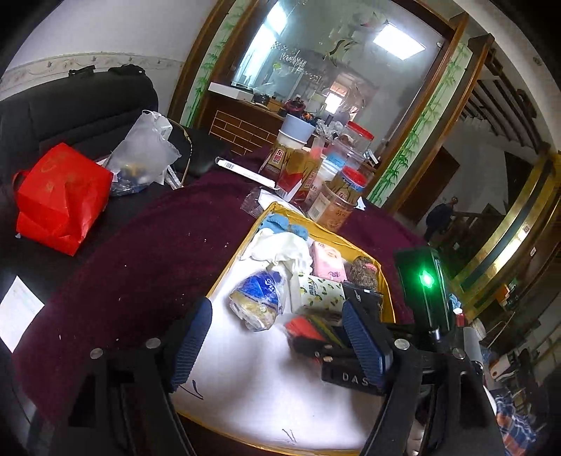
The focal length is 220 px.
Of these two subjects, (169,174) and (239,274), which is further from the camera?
(169,174)

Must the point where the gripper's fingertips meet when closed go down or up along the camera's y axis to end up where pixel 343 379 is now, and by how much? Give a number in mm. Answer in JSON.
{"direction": "down", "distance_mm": 61}

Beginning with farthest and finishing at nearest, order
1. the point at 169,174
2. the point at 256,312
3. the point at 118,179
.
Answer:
the point at 169,174 → the point at 118,179 → the point at 256,312

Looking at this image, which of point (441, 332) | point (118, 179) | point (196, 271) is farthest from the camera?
point (118, 179)

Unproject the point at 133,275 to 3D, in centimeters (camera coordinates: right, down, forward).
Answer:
(-14.3, 3.3, 17.8)

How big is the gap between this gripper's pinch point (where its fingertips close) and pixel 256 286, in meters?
0.079

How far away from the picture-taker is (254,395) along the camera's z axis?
0.152 meters

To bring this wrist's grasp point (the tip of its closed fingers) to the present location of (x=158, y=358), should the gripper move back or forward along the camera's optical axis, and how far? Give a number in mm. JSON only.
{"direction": "back", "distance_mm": 66}

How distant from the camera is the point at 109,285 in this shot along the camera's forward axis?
6.13 inches

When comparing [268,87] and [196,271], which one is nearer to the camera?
[196,271]

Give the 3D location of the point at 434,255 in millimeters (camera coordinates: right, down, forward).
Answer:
(103, 9, 113)

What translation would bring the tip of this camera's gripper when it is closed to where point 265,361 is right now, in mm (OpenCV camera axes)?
(-11, 79, 52)

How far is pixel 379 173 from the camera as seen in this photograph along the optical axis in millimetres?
1218

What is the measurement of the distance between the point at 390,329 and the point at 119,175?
36.10 inches

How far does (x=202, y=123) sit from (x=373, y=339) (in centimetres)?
150.7

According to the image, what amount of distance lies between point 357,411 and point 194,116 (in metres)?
1.708

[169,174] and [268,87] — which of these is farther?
[268,87]

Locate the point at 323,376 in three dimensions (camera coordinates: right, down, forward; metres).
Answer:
(0.034, 0.099, 0.133)

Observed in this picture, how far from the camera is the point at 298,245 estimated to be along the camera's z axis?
28.7 cm

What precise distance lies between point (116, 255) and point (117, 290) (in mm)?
44

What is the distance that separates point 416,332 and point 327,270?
0.188 meters

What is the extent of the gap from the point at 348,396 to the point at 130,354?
22.1 centimetres

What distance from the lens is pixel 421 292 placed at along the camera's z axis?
11.0 cm

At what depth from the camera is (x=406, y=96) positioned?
0.985 m

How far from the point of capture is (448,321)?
97 mm

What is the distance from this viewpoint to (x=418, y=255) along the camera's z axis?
11.5 cm

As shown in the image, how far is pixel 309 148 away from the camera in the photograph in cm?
44.1
